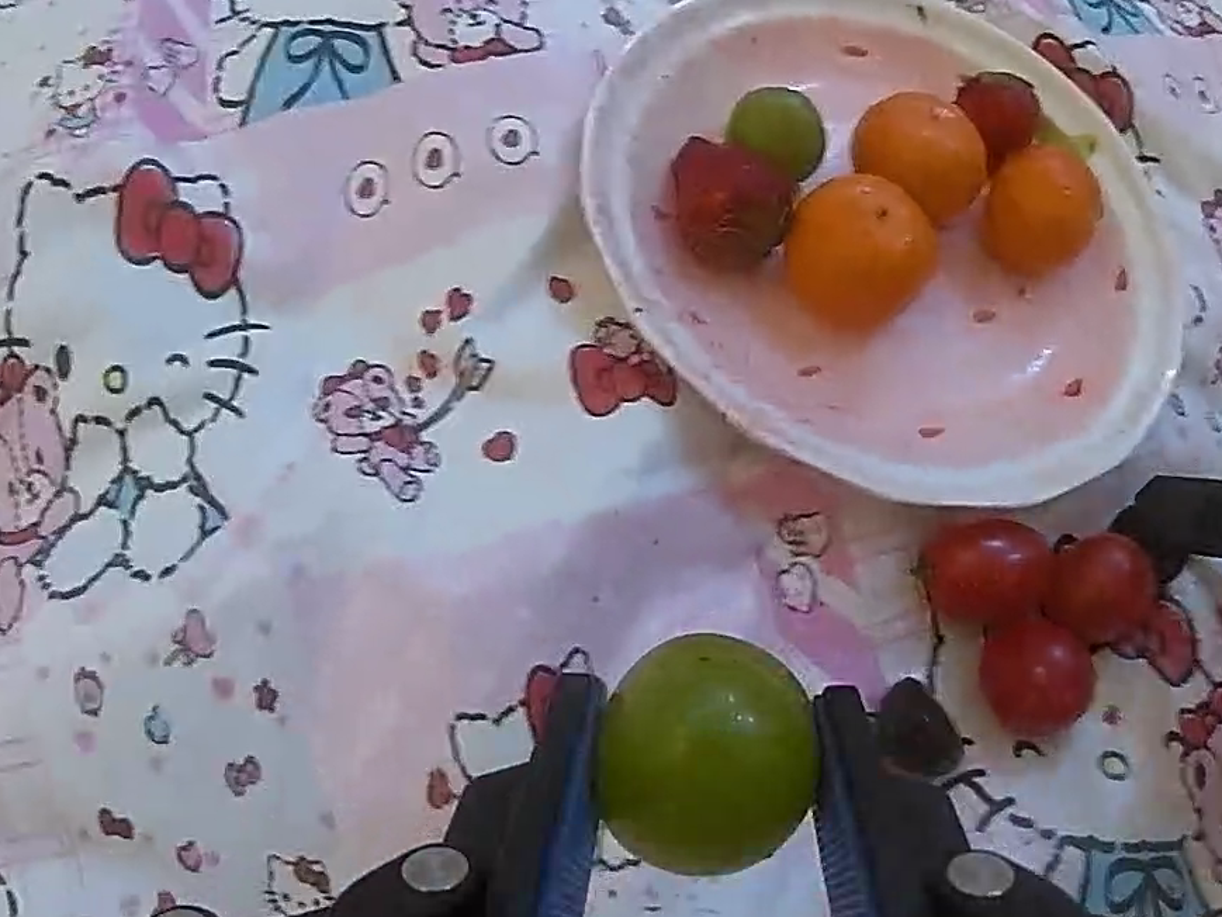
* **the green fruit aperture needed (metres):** 0.028
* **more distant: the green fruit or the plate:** plate
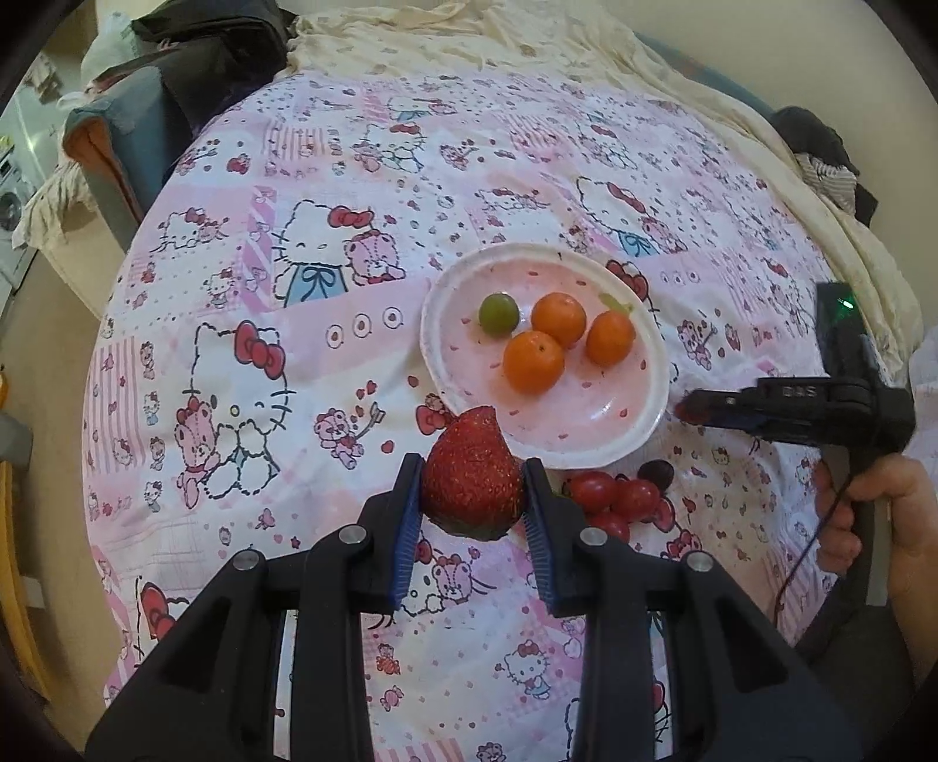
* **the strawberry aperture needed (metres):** 0.030
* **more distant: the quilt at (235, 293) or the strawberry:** quilt
